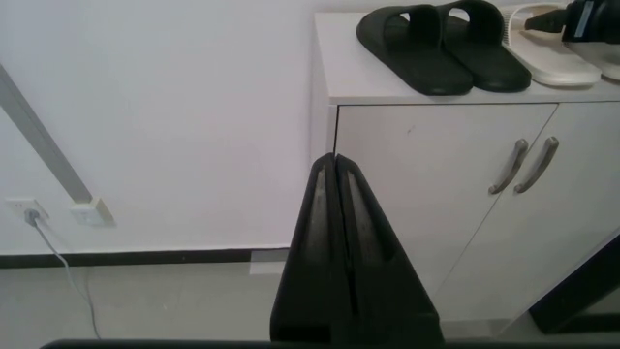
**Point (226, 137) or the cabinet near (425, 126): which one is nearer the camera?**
cabinet near (425, 126)

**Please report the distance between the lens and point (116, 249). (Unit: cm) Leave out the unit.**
83.5

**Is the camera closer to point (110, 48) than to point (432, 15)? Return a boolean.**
false

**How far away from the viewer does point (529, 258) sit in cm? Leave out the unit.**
51.9

